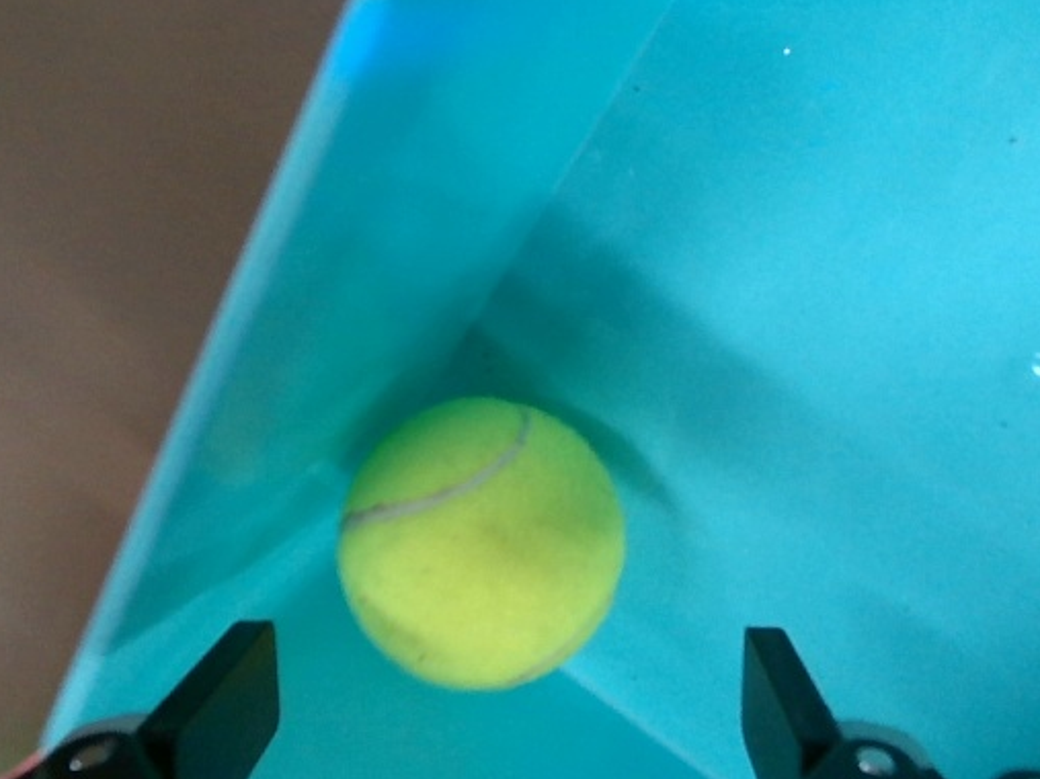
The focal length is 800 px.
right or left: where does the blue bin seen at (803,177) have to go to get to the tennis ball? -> Left.
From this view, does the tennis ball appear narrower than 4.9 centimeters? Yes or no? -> No.
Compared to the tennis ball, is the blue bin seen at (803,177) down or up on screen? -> Up.
